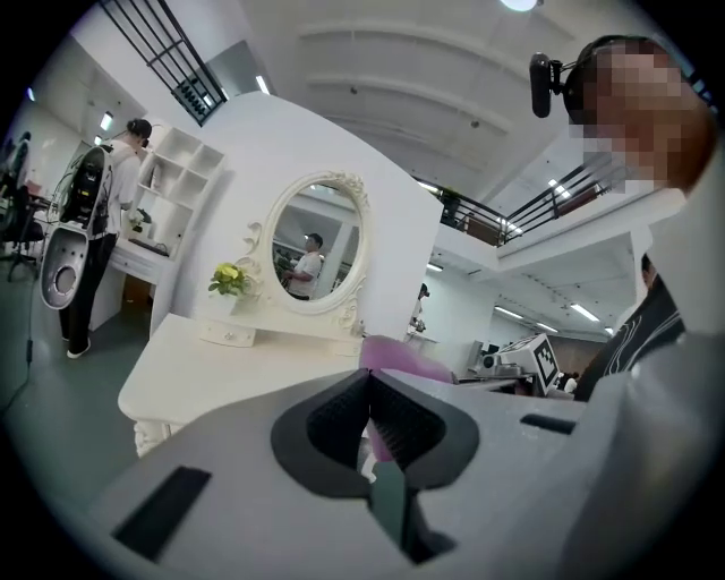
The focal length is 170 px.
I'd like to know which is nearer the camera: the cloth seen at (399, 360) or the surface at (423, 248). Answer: the cloth seen at (399, 360)
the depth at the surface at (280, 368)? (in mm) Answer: approximately 469 millimeters
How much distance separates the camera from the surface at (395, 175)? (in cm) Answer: approximately 131.4 centimeters
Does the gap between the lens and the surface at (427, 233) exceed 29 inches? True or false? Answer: true
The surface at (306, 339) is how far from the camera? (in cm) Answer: approximately 75.9 centimeters
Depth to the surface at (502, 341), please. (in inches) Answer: approximately 154.5 inches
